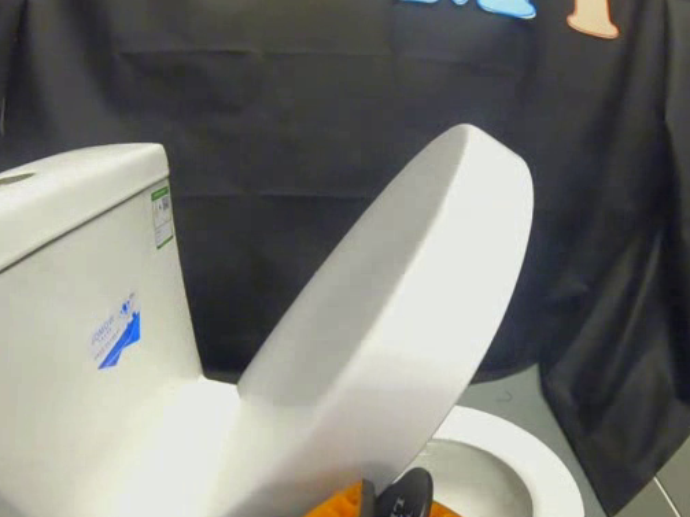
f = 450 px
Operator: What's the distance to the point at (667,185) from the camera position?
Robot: 91 cm.
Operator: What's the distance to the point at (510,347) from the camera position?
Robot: 116 cm.
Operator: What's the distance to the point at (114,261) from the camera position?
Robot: 32 cm.
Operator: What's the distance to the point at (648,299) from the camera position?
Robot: 95 cm.
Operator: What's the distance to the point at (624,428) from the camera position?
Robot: 88 cm.
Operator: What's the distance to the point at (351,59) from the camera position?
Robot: 91 cm.
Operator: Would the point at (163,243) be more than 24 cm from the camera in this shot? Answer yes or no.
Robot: Yes.
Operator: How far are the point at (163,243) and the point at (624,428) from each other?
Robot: 110 cm.
